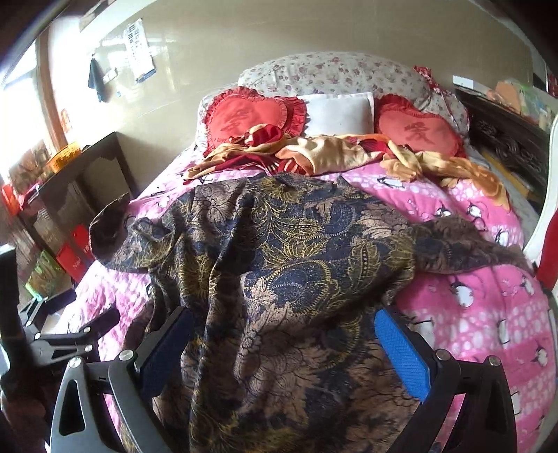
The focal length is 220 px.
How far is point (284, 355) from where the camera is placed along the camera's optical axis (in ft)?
0.703

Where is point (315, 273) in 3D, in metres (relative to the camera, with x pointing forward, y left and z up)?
(0.227, -0.037, -0.028)

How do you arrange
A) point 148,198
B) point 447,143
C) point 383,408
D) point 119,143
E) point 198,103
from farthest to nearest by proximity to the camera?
point 119,143 > point 198,103 > point 447,143 > point 148,198 > point 383,408

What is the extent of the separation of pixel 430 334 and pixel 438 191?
267 millimetres

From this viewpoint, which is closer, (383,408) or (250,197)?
(383,408)

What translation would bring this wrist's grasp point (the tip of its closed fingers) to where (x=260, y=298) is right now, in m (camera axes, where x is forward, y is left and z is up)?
(0.122, 0.025, -0.025)

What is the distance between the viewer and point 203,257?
1.014ft

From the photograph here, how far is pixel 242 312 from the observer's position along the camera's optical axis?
257 millimetres

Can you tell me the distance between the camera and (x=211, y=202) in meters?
0.353

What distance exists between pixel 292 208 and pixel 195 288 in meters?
0.183

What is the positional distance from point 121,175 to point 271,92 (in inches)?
57.81

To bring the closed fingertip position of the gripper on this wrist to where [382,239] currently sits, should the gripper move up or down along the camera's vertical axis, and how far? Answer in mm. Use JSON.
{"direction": "up", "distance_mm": 45}

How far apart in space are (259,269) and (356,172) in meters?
0.270

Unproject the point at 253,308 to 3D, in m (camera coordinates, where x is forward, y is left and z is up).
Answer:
(0.250, 0.033, -0.074)

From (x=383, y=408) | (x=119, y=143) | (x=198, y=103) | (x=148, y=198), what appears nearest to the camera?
(x=383, y=408)

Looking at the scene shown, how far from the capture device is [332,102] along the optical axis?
66.3 centimetres

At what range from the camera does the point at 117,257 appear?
334 mm

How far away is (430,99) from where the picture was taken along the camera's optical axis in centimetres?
62.3

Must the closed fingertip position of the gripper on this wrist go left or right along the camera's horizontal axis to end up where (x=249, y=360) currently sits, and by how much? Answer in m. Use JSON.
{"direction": "left", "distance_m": 0.035}

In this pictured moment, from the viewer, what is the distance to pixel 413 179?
0.346 meters

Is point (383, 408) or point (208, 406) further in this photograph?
point (208, 406)

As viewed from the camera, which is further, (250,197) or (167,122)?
(167,122)

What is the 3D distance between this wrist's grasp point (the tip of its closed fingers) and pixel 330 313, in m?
0.103

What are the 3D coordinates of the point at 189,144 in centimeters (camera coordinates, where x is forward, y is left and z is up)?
(125.7, 62.5, 70.6)

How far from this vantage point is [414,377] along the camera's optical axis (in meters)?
0.061

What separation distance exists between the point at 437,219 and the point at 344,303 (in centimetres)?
18.5

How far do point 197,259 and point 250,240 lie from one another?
0.283 ft
